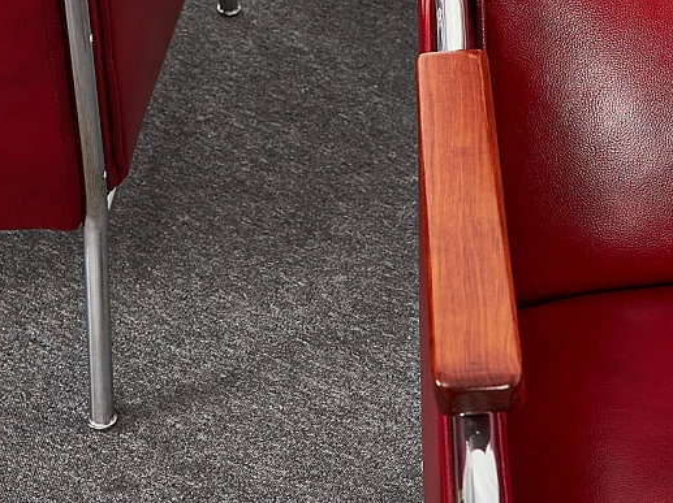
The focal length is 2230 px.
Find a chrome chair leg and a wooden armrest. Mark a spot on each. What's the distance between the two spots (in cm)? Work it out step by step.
Chrome chair leg: at (99, 317), depth ≈ 174.8 cm
Wooden armrest: at (464, 238), depth ≈ 126.1 cm
Difference in the image plane ≈ 30.8 cm
Depth difference = 174.8 - 126.1 = 48.7 cm
Straight-line distance = √(difference in the image plane² + depth difference²) = √(30.8² + 48.7²) = 57.6 cm
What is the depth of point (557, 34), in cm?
146.8
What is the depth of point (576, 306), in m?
1.474
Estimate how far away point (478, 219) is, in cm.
127.5
